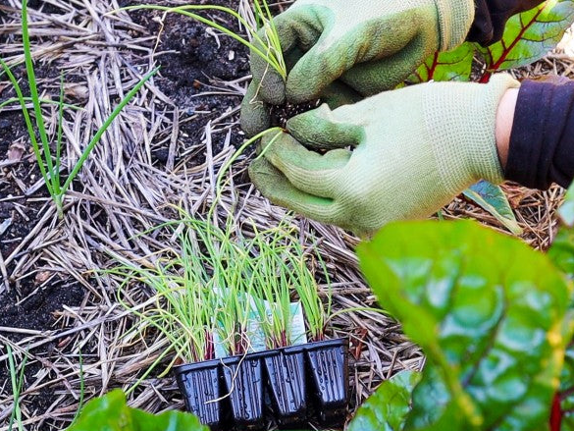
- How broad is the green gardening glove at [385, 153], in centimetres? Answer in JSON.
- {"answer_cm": 8.9}
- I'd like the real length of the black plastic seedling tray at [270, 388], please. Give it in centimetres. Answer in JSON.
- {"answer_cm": 12.9}
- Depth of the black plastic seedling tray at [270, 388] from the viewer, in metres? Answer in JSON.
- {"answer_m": 0.720}
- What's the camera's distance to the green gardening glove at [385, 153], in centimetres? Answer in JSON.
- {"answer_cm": 65.5}
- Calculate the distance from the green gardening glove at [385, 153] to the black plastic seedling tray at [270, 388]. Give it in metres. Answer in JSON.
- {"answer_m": 0.207}
